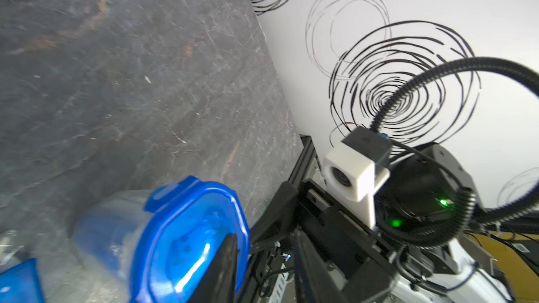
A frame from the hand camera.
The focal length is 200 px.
Q1. How distant is the blue lid at pixel column 196, row 209 from the gripper fingertips?
A1. 5.5 cm

